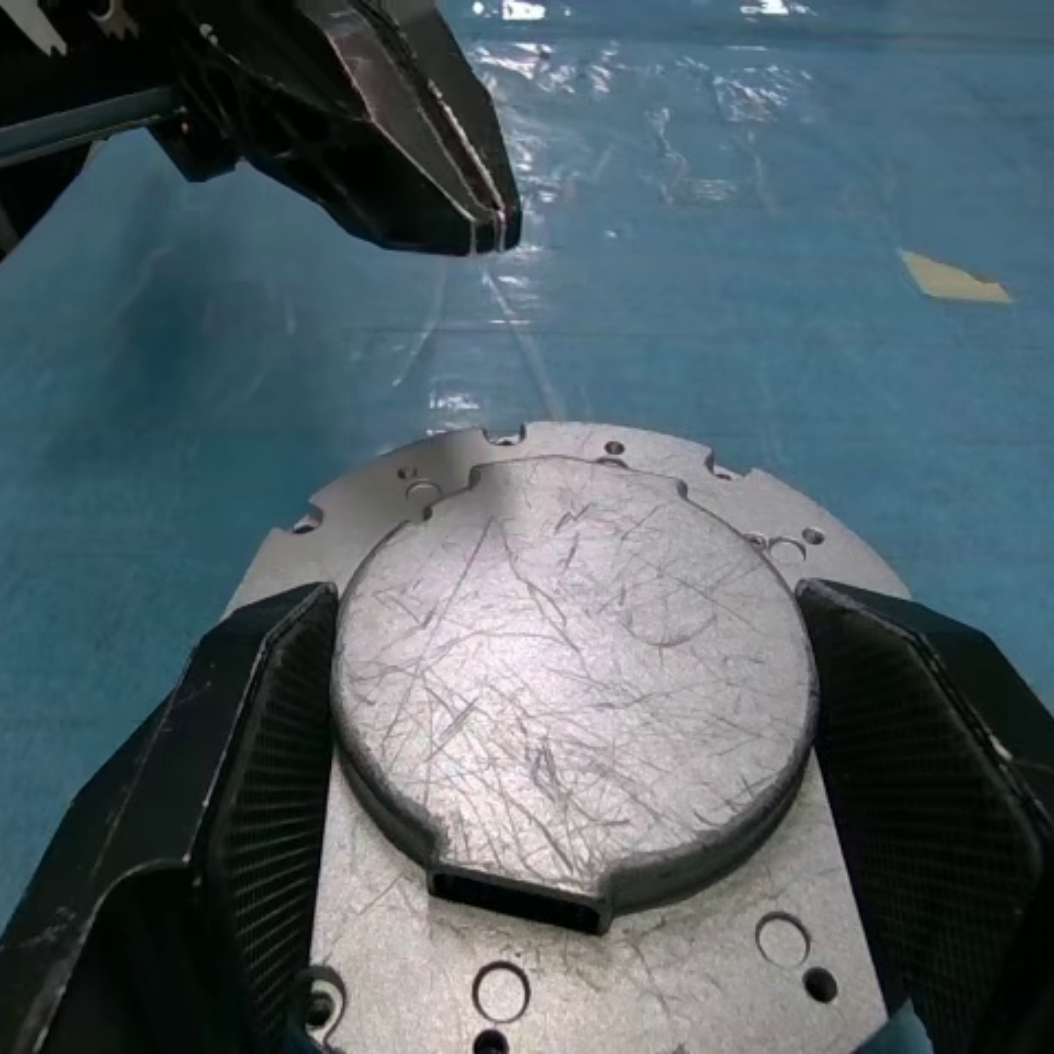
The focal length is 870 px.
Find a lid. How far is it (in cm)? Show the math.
Location: (528, 725)
Endpoints: (430, 512), (719, 875)
Apparent size = sqrt((719 - 430)^2 + (875 - 512)^2) = 464 px
True size ≈ 4.9 cm
Distance = focal length * true size / apparent size = 870 * 4.9 / 464 = 9.2 cm
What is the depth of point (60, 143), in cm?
13.7
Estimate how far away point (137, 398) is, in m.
0.21
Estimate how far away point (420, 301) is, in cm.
24.6
